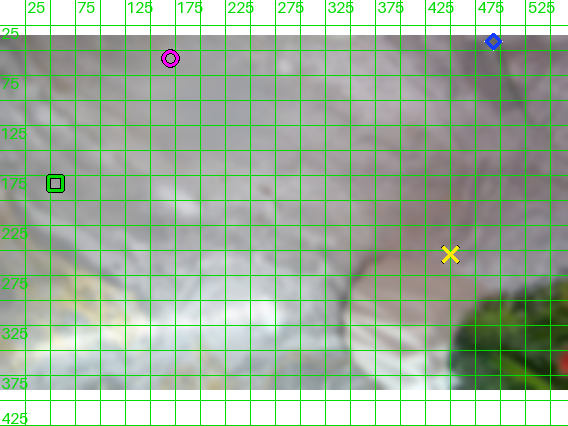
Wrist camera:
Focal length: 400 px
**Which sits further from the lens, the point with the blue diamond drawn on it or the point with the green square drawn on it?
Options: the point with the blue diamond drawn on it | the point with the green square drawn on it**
the point with the blue diamond drawn on it

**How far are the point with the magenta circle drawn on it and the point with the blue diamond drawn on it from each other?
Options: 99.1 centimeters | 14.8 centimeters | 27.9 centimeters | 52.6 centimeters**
27.9 centimeters

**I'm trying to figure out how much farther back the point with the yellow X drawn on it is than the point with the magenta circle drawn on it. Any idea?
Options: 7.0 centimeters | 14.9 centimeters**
14.9 centimeters

